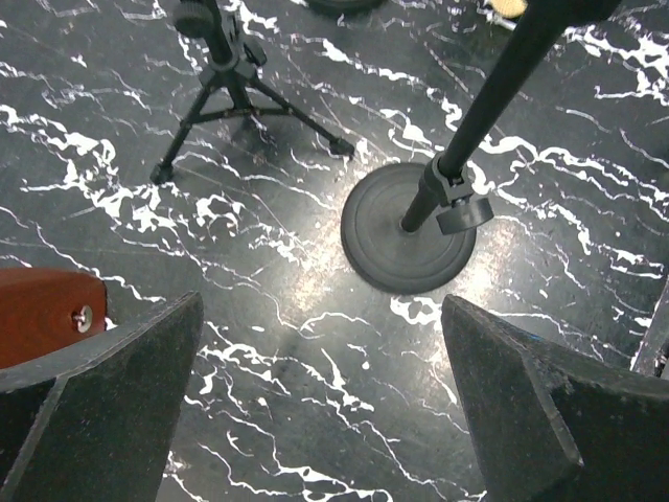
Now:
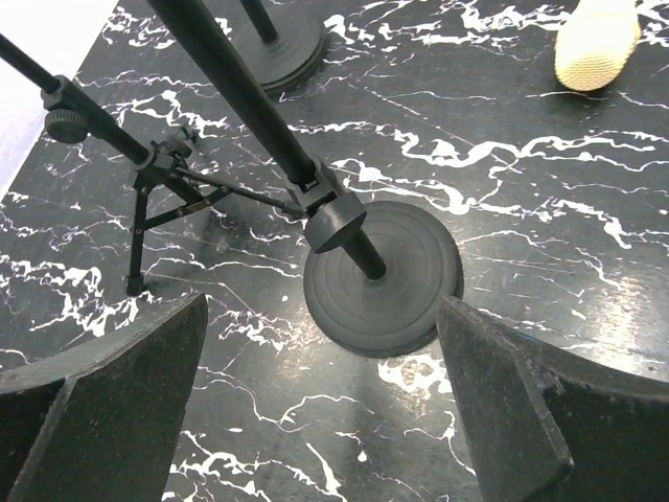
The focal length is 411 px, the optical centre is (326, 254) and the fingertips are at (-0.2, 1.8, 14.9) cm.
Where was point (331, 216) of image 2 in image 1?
[475, 216]
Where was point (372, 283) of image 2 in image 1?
[407, 235]
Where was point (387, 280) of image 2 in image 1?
[419, 236]
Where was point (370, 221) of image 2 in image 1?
[407, 180]
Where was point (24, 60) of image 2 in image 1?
out of view
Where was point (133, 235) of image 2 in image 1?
[179, 127]
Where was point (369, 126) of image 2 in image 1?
[421, 85]
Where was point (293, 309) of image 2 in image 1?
[324, 236]
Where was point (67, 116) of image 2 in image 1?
[201, 12]
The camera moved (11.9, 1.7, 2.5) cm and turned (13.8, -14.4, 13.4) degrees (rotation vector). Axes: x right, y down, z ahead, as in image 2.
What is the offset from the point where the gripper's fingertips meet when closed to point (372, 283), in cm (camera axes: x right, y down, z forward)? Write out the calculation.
Same point in image 1: (407, 235)
Lens distortion: small
With the camera's turn undone = (407, 235) rotated by (-13.8, 14.4, -13.4) degrees = (529, 304)
Disparity in x = 529 - 372 = 157 px
Pixels from centre = 529 - 326 = 203 px
Depth = (focal length * move right - pixels from centre * move ahead) / disparity = (411 * 11.9 - 203 * 2.5) / 157 = (4890.9 - 507.5) / 157 = 4383.4 / 157 = 27.9 cm
Right of the camera = (x - centre x) * depth / focal length = (372 - 326) * 27.9 / 411 = 3.1 cm
Down from the camera = (y - centre y) * depth / focal length = (283 - 254) * 27.9 / 411 = 2.0 cm
From the fingertips = (right, down, depth) - fingertips = (3.1, 2.0, 27.9) - (-0.2, 1.8, 14.9) = (3.3, 0.2, 13.0) cm
Between the fingers? no
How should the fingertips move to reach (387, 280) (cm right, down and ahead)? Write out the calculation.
Same point in image 1: (419, 236)
Lens distortion: small
With the camera's turn undone = (419, 236) rotated by (-13.8, 14.4, -13.4) degrees = (543, 302)
Disparity in x = 543 - 387 = 156 px
Pixels from centre = 543 - 326 = 217 px
Depth = (focal length * move right - pixels from centre * move ahead) / disparity = (411 * 11.9 - 217 * 2.5) / 156 = (4890.9 - 542.5) / 156 = 4348.4 / 156 = 27.9 cm
Right of the camera = (x - centre x) * depth / focal length = (387 - 326) * 27.9 / 411 = 4.1 cm
Down from the camera = (y - centre y) * depth / focal length = (280 - 254) * 27.9 / 411 = 1.8 cm
From the fingertips = (right, down, depth) - fingertips = (4.1, 1.8, 27.9) - (-0.2, 1.8, 14.9) = (4.3, 0.0, 13.0) cm
Between the fingers? no
